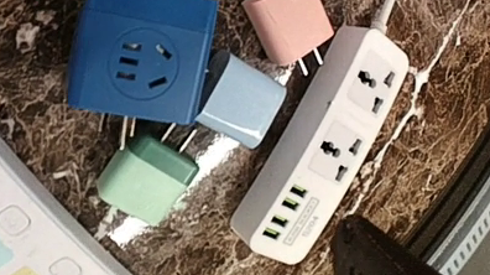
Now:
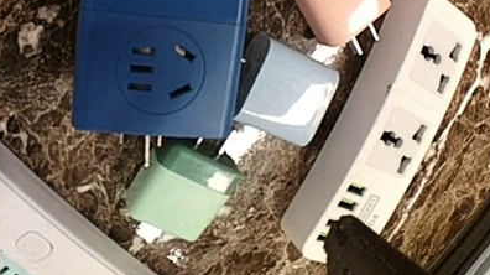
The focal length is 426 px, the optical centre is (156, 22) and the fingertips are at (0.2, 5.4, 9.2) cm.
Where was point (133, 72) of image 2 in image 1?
[121, 62]
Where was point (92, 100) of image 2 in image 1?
[86, 83]
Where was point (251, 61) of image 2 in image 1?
[213, 71]
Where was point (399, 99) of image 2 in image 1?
[337, 114]
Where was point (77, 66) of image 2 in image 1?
[73, 57]
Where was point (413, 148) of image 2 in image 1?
[350, 159]
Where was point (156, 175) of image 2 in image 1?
[127, 161]
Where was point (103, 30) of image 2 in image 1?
[100, 26]
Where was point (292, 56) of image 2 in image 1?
[248, 70]
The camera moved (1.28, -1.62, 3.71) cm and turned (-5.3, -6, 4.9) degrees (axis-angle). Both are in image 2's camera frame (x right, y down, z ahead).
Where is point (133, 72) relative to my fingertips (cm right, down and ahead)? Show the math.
In image 1: (121, 62)
Lens distortion: small
With the camera's turn undone = (121, 62) rotated by (5.3, 6, -4.9) degrees = (168, 23)
Shift in y = 23 - 72 = -49 px
Pixels from centre = 23 - 22 = 1 px
Depth = (focal length * move down - pixels from centre * move ahead) / shift = (426 * (-1.62) - 1 * 3.71) / (-49) = (-690.12 - 3.71) / (-49) = -693.83 / (-49) = 14.2 cm
Right of the camera = (x - centre x) * depth / focal length = (133 - 156) * 14.2 / 426 = -0.8 cm
Down from the camera = (y - centre y) * depth / focal length = (72 - 22) * 14.2 / 426 = 1.7 cm
From the fingertips = (right, down, depth) - fingertips = (-0.8, 1.7, 14.2) - (0.2, 5.4, 9.2) = (-1.0, -3.7, 5.0) cm
Between the fingers? no
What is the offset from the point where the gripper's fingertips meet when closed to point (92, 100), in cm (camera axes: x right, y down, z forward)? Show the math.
In image 1: (86, 83)
Lens distortion: small
With the camera's turn undone = (86, 83) rotated by (5.3, 6, -4.9) degrees = (135, 47)
Shift in y = 47 - 100 = -53 px
Pixels from centre = 47 - 22 = 25 px
Depth = (focal length * move down - pixels from centre * move ahead) / shift = (426 * (-1.62) - 25 * 3.71) / (-53) = (-690.12 - 92.75) / (-53) = -782.87 / (-53) = 14.8 cm
Right of the camera = (x - centre x) * depth / focal length = (92 - 156) * 14.8 / 426 = -2.2 cm
Down from the camera = (y - centre y) * depth / focal length = (100 - 22) * 14.8 / 426 = 2.7 cm
From the fingertips = (right, down, depth) - fingertips = (-2.2, 2.7, 14.8) - (0.2, 5.4, 9.2) = (-2.4, -2.7, 5.6) cm
Between the fingers? no
